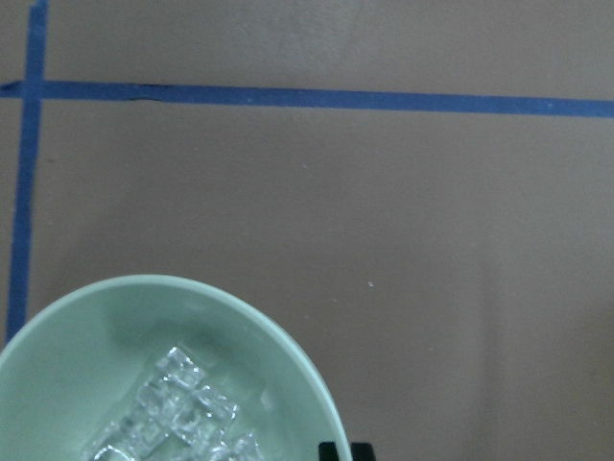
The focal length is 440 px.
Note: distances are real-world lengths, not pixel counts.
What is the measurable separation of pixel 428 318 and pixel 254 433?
0.108m

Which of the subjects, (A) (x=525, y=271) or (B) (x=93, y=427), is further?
(A) (x=525, y=271)

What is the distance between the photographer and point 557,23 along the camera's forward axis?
257mm

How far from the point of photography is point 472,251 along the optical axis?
24.7cm

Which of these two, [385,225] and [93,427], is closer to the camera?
[93,427]

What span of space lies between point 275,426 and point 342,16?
0.217 meters

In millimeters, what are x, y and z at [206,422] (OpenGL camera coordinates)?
(-46, -88, -203)

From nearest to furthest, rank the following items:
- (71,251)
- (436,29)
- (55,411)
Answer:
(55,411), (71,251), (436,29)

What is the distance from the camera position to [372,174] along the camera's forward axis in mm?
244

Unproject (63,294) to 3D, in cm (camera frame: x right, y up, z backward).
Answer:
(-12.7, -3.4, -23.0)

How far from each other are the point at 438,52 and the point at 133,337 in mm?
219

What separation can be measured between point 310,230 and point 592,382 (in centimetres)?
18.1

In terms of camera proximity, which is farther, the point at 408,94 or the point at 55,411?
the point at 408,94

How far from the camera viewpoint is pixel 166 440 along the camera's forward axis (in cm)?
20.1

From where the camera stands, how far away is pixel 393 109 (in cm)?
24.7

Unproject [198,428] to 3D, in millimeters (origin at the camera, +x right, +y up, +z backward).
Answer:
(-50, -91, -202)

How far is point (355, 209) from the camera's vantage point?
0.243m

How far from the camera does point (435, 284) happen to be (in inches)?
9.62

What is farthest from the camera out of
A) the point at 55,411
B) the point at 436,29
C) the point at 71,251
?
the point at 436,29

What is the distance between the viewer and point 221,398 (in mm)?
206

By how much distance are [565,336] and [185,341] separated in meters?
0.206

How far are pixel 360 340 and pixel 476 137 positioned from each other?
130mm

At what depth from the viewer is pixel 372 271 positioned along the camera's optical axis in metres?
0.242
